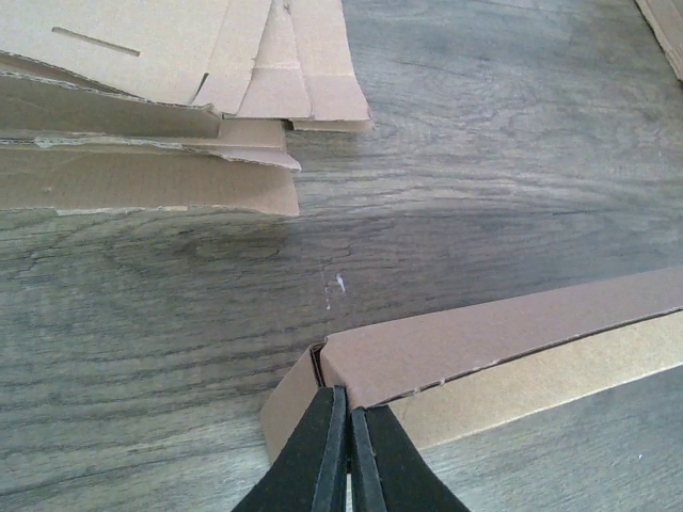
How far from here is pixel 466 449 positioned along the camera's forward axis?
0.240 meters

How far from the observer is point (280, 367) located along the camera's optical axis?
8.92 inches

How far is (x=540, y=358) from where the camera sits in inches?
4.29

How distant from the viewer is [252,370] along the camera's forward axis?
0.728ft

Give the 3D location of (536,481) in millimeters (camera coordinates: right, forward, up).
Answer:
(113, 246, -132)

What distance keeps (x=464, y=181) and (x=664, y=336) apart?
0.662ft

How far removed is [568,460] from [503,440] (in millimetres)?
47

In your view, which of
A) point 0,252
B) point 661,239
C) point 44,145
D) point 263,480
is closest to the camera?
point 263,480

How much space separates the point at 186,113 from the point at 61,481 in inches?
6.87

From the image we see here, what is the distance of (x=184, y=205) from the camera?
0.209m

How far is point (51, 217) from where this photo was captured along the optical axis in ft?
0.721

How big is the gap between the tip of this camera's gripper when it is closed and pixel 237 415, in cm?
13.7

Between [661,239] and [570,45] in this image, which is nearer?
[661,239]

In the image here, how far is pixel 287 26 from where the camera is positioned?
1.004ft

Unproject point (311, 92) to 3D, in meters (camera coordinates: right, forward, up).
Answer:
(-0.023, 0.282, 0.113)

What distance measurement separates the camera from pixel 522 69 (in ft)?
1.259

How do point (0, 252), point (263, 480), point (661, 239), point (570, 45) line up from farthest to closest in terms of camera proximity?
point (570, 45) → point (661, 239) → point (0, 252) → point (263, 480)

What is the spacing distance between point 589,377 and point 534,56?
1.242 ft

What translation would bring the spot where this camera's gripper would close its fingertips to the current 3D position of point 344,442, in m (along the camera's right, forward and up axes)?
(-0.001, -0.023, 0.003)

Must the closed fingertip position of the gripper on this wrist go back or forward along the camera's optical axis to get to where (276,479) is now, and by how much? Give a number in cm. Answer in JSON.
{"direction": "back", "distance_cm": 3.9}

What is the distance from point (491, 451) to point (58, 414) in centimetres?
22.8

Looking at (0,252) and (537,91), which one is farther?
(537,91)

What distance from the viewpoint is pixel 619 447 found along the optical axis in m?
0.270

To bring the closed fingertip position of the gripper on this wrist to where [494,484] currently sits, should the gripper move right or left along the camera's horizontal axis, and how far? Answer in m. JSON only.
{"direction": "right", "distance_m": 0.085}

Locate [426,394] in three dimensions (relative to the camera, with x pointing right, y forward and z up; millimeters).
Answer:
(18, 93, -30)

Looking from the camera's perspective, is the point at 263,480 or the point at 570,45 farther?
the point at 570,45

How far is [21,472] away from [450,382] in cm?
19.5
